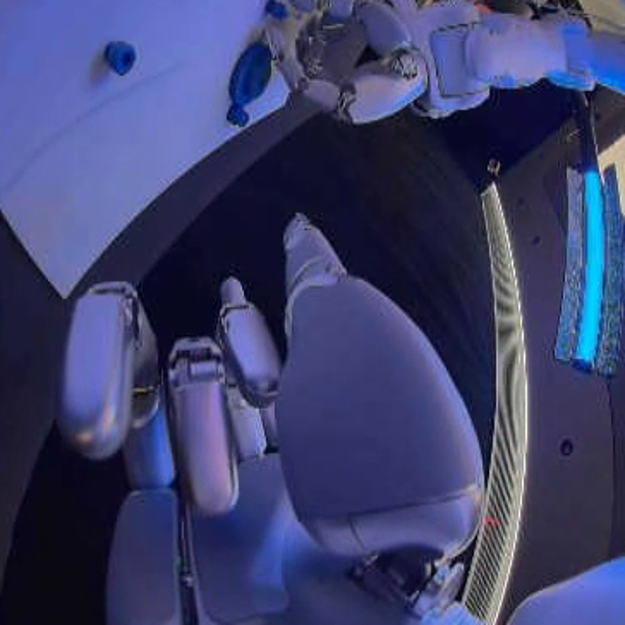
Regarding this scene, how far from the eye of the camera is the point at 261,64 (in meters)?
0.194

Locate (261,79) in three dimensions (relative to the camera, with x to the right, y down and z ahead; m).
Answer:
(-0.056, -0.215, 0.212)

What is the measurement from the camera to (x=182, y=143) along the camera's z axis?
188 millimetres

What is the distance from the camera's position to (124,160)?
0.129 m

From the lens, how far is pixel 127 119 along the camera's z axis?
0.108 meters

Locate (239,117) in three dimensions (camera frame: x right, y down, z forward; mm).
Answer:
(-85, -185, 229)

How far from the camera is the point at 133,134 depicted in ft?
0.401

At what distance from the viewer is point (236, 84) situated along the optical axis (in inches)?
7.48

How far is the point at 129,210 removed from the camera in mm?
168

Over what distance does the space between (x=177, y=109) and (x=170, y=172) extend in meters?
0.062

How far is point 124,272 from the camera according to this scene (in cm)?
21.1

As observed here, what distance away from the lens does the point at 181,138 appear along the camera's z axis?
0.592 ft

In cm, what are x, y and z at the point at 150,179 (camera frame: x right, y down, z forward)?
(-15.3, -10.2, 17.3)
